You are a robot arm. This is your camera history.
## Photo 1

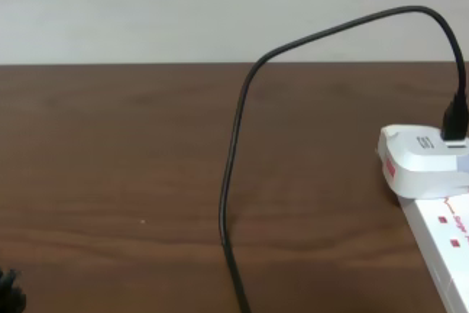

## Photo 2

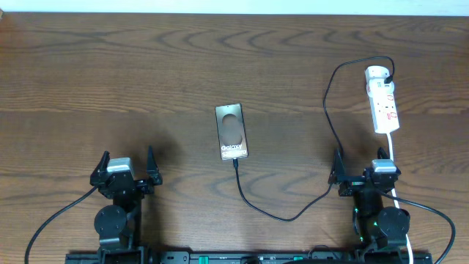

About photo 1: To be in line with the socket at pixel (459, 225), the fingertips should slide 5.8in right.
